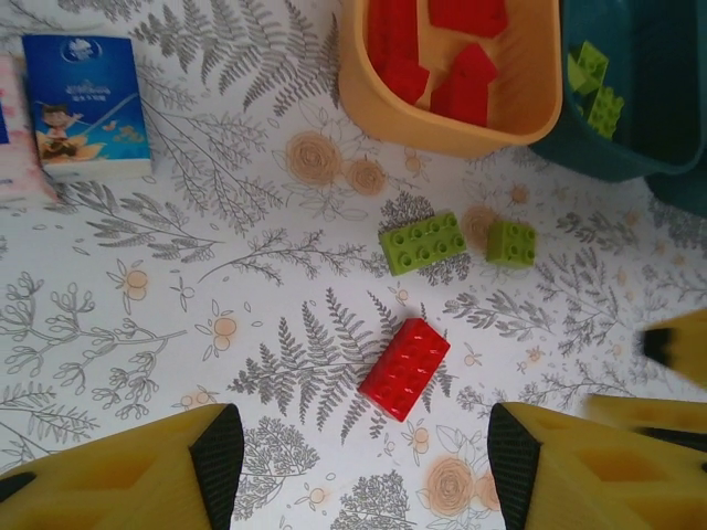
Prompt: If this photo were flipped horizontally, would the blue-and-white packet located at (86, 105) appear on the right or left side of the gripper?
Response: right

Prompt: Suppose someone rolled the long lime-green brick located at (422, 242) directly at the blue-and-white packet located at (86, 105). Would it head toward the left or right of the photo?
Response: left

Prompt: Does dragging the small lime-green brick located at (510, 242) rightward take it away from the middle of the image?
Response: yes

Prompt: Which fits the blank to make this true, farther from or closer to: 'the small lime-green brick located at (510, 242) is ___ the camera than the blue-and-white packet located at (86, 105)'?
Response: farther from

